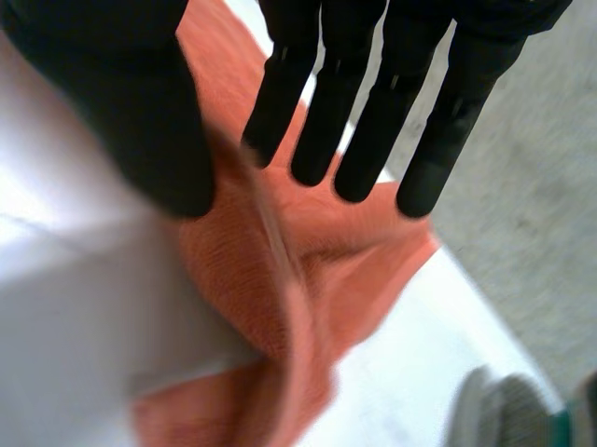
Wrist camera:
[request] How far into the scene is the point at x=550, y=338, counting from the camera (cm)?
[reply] Depth: 51.8 cm.
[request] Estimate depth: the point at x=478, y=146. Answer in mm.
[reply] I'd say 518 mm.
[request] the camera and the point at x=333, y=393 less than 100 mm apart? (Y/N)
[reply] N
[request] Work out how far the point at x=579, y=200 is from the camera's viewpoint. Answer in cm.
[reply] About 47.3 cm from the camera.
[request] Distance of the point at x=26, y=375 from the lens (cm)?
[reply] I'd say 11.6 cm.
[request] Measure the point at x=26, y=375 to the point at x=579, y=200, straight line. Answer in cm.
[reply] It's about 58.3 cm.
